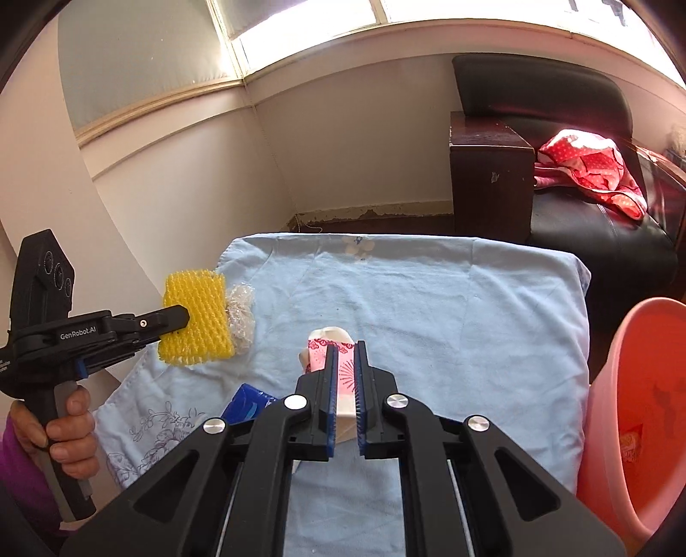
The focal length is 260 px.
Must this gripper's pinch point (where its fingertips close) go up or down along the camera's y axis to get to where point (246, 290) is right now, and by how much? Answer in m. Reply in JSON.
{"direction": "up", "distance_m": 0.027}

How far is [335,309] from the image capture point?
11.32 inches

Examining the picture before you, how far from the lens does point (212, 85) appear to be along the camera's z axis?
2.729ft

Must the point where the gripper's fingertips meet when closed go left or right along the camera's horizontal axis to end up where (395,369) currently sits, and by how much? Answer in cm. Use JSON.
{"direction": "right", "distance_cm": 4.3}

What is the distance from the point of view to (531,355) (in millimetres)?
176

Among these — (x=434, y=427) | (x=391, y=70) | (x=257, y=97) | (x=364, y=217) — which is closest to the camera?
(x=434, y=427)

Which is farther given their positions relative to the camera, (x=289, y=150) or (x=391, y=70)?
(x=289, y=150)

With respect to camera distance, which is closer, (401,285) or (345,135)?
(401,285)

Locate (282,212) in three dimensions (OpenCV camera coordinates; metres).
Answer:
(-0.360, -0.410, 1.474)

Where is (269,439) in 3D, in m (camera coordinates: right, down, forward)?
(-0.021, 0.043, 0.061)

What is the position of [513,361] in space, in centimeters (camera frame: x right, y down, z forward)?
(14.1, 6.5, 17.9)

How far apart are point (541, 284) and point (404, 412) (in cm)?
23.9

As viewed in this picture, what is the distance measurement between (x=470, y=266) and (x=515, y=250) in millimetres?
59

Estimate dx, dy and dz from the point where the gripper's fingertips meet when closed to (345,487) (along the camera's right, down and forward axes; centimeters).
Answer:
(0.0, 10.8, 1.6)

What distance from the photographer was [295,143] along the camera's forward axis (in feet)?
4.068

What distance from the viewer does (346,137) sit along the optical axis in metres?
1.149

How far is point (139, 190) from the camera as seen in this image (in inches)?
26.91

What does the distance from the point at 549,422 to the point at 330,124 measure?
133.6 cm

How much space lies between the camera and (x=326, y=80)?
0.953 metres

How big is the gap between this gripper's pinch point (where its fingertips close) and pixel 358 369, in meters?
0.028

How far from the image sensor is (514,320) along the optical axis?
0.207 meters

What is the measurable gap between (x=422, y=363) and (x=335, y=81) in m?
1.239

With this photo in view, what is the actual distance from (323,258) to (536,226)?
498 millimetres

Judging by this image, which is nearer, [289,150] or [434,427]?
[434,427]

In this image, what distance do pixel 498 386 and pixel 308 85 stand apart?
133.9 cm

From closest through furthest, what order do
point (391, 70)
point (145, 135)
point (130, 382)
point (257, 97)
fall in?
point (130, 382) < point (145, 135) < point (391, 70) < point (257, 97)

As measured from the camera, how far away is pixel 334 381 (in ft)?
0.299
